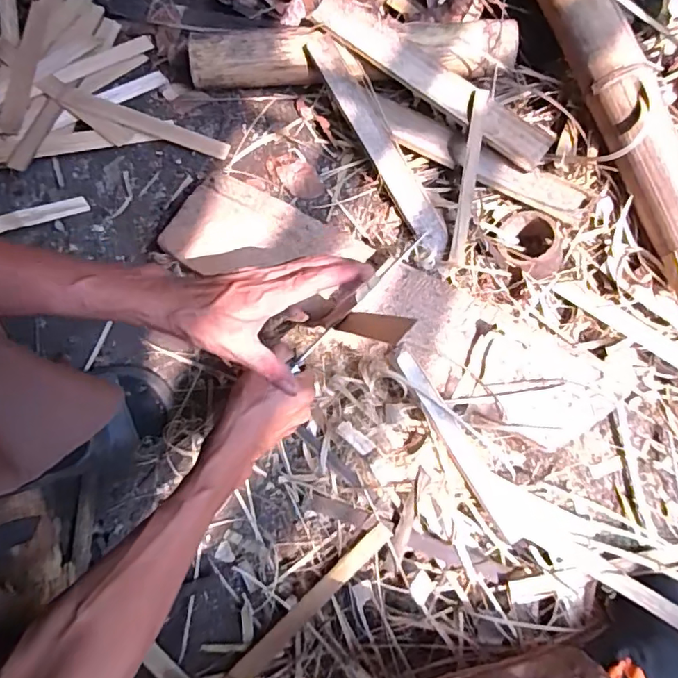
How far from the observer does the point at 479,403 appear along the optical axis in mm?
580

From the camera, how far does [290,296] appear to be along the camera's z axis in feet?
1.30

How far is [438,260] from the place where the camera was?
0.65 metres

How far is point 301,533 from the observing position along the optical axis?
619 millimetres

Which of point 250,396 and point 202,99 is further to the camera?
point 202,99

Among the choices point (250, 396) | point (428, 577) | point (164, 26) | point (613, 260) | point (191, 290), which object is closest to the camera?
point (191, 290)

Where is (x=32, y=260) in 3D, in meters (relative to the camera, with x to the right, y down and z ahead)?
(-0.224, -0.059, 0.387)

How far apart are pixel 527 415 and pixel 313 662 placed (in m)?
0.35

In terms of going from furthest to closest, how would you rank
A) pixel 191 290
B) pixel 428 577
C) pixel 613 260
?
pixel 613 260, pixel 428 577, pixel 191 290

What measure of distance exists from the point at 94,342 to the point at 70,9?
49.7cm

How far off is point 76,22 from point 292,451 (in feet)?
2.21

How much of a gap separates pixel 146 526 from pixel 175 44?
65.6 centimetres

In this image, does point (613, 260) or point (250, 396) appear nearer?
point (250, 396)

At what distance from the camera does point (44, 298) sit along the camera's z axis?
38.3 cm

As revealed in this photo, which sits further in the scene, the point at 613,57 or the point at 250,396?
the point at 613,57

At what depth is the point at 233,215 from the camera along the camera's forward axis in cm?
62.8

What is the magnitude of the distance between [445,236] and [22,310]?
46.6 cm

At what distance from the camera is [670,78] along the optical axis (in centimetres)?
72.9

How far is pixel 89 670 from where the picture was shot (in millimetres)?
348

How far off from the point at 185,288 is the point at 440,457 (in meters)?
0.33

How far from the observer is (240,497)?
0.64 meters

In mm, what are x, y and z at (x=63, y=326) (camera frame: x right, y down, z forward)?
(-329, -18, 640)

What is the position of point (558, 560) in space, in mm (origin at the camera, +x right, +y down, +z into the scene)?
(232, 231, 571)
